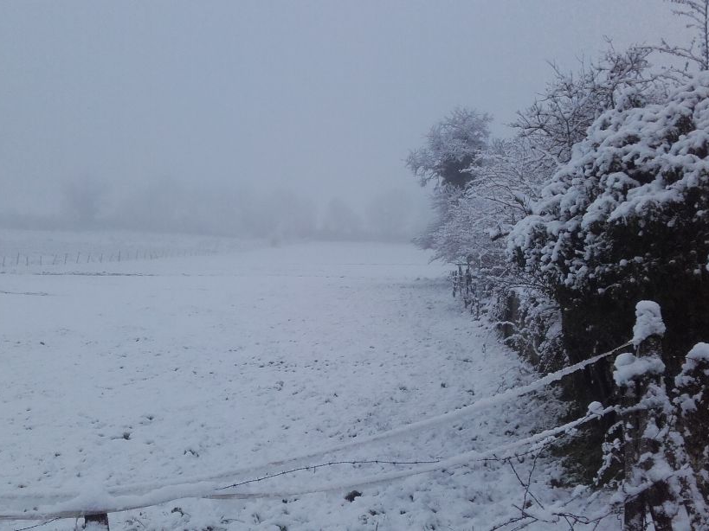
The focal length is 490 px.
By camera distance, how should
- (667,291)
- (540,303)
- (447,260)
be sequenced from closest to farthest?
(667,291)
(540,303)
(447,260)

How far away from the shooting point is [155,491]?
9.11 feet

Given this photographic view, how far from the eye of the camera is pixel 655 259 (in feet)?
16.6

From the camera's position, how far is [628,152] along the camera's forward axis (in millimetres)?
5410

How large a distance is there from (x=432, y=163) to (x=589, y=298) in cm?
2401

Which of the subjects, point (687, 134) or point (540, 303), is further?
point (540, 303)

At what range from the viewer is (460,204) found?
64.1 ft

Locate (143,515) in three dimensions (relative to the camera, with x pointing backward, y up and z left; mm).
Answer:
(-6321, -3357, 2832)

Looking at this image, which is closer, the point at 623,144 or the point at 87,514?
the point at 87,514

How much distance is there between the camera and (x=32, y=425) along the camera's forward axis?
9.50 metres

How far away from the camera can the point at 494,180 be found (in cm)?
1056

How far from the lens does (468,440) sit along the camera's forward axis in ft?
27.9

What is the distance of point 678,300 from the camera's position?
16.6ft

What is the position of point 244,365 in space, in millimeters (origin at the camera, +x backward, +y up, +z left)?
(-13626, -2847, 3142)

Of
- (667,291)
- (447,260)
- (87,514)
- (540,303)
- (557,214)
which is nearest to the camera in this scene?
(87,514)

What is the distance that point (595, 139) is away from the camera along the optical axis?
6.00m

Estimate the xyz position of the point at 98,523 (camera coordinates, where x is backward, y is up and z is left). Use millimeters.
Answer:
(-2619, -1443, 1432)

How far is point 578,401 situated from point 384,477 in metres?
6.08

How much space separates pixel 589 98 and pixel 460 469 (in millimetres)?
6090

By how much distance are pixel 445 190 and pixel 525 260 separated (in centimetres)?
2113

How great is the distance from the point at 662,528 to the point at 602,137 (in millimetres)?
4403

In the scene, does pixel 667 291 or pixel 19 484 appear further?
pixel 19 484

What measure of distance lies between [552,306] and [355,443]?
18.2ft
